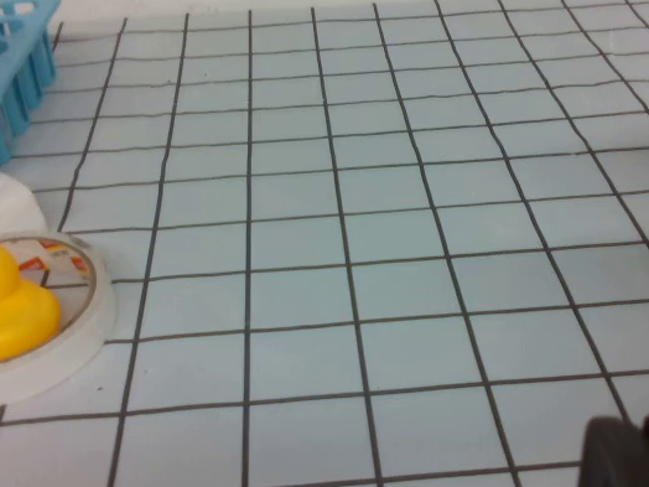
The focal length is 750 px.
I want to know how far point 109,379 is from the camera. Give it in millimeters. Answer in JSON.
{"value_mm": 283}
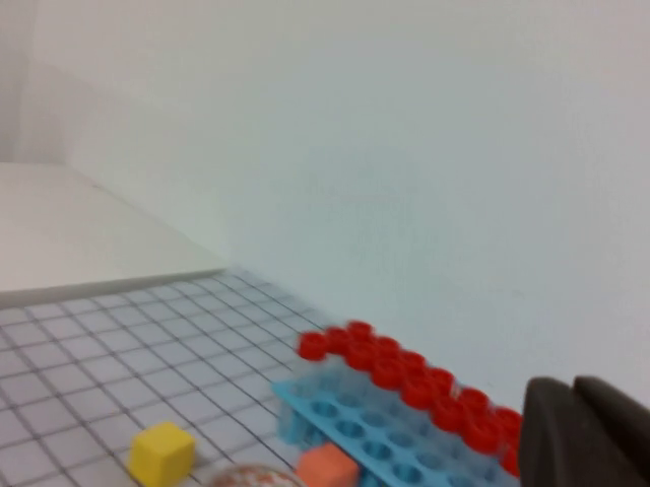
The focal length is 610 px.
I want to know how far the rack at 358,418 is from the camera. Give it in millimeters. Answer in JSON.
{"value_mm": 461}
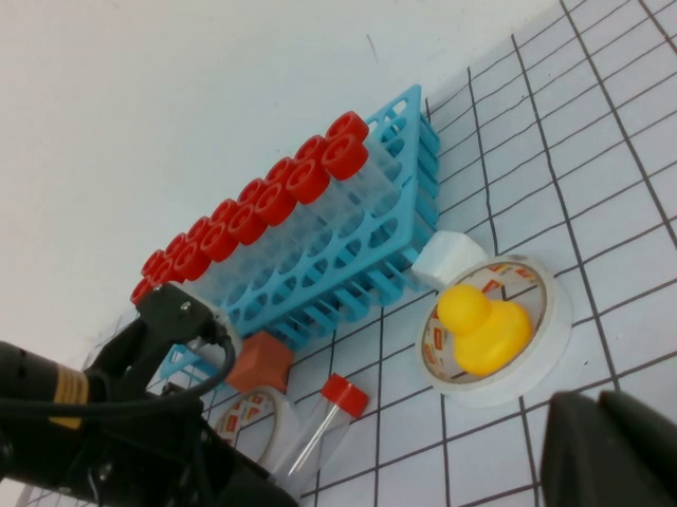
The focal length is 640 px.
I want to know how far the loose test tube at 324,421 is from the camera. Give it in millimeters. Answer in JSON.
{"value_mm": 371}
